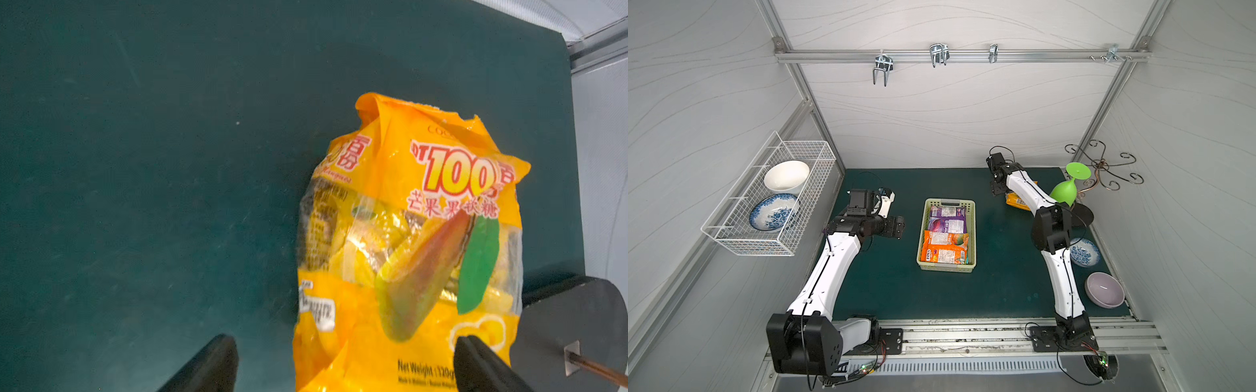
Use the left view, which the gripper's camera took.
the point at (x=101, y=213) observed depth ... 146 millimeters
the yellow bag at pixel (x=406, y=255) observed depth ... 127 millimeters
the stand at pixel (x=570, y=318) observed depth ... 228 millimeters
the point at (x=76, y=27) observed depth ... 148 millimeters
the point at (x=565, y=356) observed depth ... 222 millimeters
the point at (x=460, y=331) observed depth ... 133 millimeters
